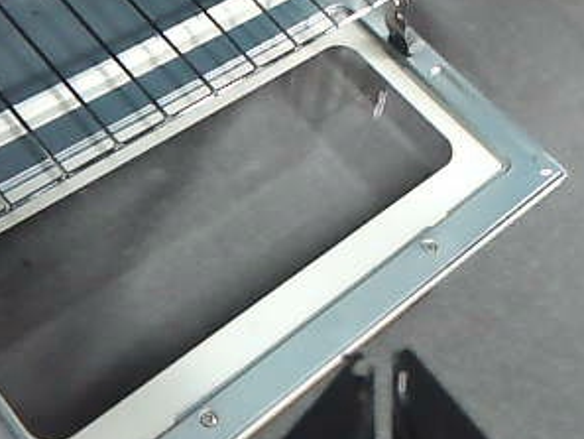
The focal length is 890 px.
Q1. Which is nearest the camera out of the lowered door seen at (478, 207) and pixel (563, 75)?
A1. I'd say the lowered door seen at (478, 207).

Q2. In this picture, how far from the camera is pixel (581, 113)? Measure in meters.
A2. It's about 0.497m away.

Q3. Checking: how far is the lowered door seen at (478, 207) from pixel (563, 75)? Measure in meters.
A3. 0.149m or so.

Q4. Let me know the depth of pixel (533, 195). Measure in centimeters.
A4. It's 41.2cm away.

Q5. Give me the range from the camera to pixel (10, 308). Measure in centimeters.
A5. Maybe 40.1cm.

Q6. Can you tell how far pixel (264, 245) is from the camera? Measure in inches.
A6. Close to 16.9in.

